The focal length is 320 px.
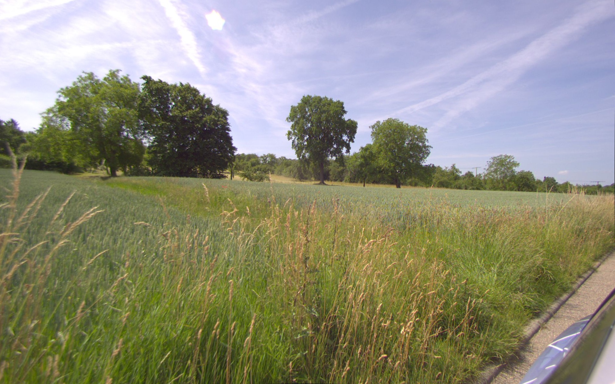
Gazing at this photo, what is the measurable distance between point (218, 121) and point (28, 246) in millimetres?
40000

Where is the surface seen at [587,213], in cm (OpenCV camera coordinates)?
(743, 63, 831)

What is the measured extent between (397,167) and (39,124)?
59.2m

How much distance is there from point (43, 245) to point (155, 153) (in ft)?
141

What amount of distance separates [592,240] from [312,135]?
68.9m

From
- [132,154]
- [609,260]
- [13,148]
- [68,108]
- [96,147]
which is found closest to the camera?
[609,260]

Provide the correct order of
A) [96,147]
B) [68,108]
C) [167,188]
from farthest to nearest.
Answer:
1. [96,147]
2. [68,108]
3. [167,188]

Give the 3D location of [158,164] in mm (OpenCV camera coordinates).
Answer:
(-18529, -2986, 40510)

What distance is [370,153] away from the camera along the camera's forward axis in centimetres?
7028

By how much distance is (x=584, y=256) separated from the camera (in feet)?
20.3

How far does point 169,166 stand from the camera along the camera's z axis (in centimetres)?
3940

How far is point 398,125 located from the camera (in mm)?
64813

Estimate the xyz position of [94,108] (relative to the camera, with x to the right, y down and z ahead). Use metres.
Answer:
(-24.17, -8.95, 36.85)

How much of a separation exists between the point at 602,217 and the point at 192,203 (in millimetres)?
11743

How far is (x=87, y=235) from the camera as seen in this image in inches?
124

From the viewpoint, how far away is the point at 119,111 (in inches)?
1419

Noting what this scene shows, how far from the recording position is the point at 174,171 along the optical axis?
39.7 metres

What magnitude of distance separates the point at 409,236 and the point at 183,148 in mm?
38405

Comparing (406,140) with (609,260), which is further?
(406,140)

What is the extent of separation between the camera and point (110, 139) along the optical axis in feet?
123

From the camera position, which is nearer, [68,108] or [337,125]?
[68,108]

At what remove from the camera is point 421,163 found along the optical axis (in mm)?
70913

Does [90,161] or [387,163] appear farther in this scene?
[387,163]
